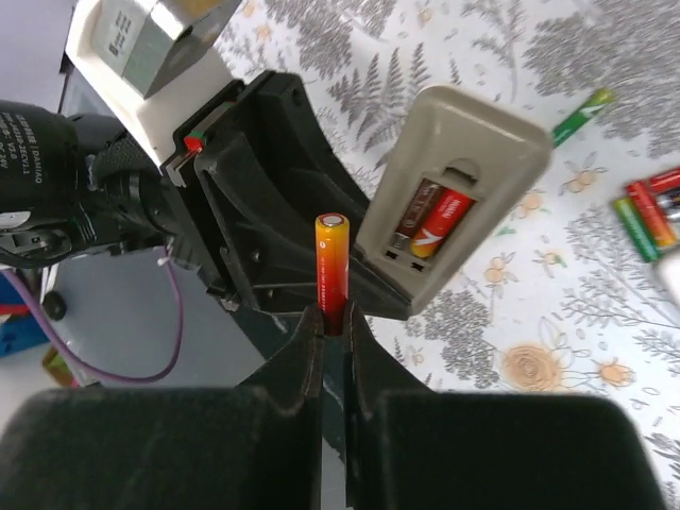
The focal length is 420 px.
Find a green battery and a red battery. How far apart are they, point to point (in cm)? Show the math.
Green battery: at (624, 206), depth ~ 25.6 cm
Red battery: at (454, 204), depth ~ 15.3 cm
Gap across the image ~ 13.5 cm
Depth gap = 25.6 - 15.3 = 10.3 cm
Total distance = sqrt(gap across the image**2 + depth gap**2) = sqrt(13.5**2 + 10.3**2) = 17.0 cm
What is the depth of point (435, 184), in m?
0.150
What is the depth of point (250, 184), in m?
0.166
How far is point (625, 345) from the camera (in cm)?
27.9
